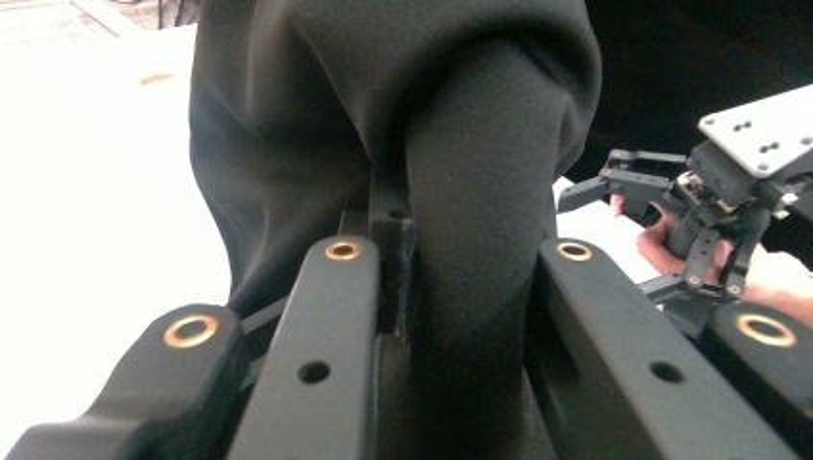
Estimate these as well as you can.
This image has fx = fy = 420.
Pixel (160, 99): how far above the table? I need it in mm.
about 0mm
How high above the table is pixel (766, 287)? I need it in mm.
about 106mm
